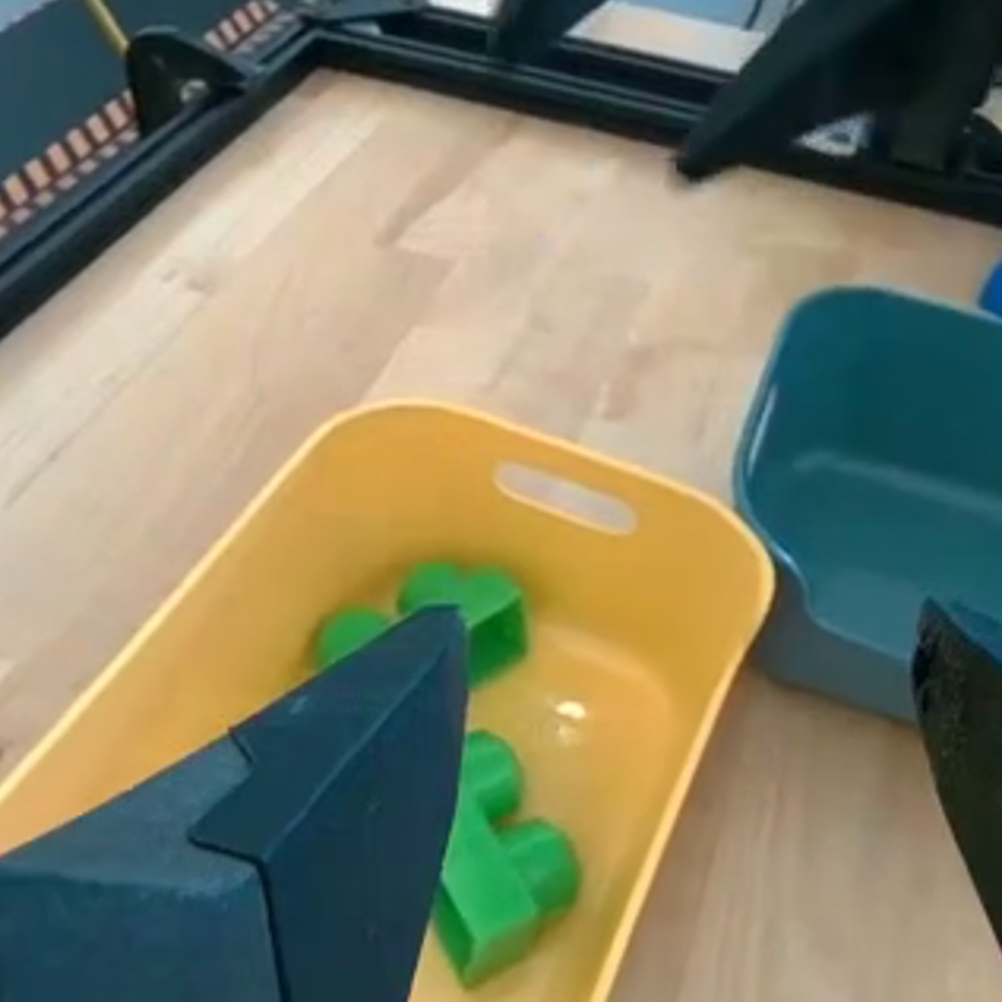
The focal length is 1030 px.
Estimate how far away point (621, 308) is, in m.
0.494
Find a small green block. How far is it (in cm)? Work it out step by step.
Pixel: (494, 602)
Endpoints: (424, 563), (520, 659)
Size in the image = sqrt((520 - 424)^2 + (659 - 563)^2) = 136 px
True size: about 4.6 cm
Depth = focal length * true size / size in the image = 1030 * 4.6 / 136 = 34.8 cm
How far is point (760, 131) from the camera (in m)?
0.227
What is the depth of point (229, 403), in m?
0.431
